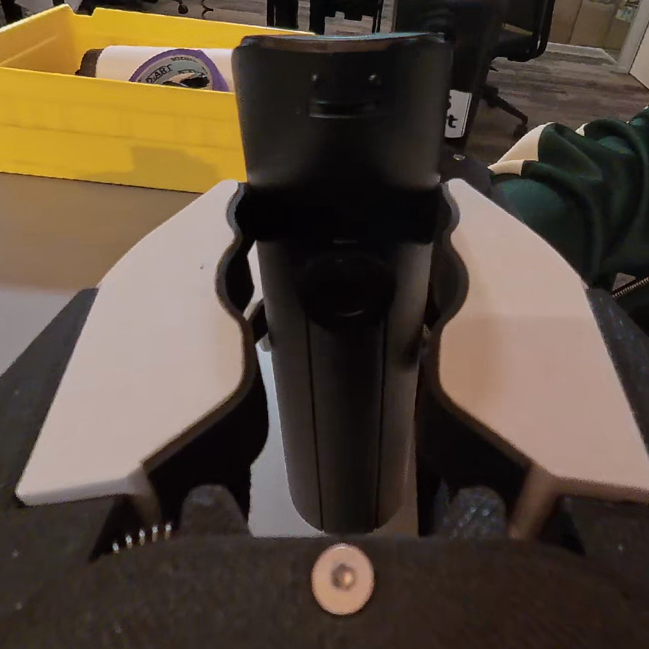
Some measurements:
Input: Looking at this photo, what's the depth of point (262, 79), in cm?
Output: Point (262, 79) is at a depth of 10 cm.
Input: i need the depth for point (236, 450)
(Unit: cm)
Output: From the viewpoint of this photo, point (236, 450) is 8 cm away.
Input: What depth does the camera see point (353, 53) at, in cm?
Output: Along the camera's viewing axis, point (353, 53) is 9 cm out.
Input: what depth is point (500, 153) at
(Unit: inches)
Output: Relative to the camera, point (500, 153) sits at a depth of 87 in.
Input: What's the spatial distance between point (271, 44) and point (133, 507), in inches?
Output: The segment joining point (271, 44) and point (133, 507) has a length of 3 in.
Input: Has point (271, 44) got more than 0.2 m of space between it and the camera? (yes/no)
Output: no
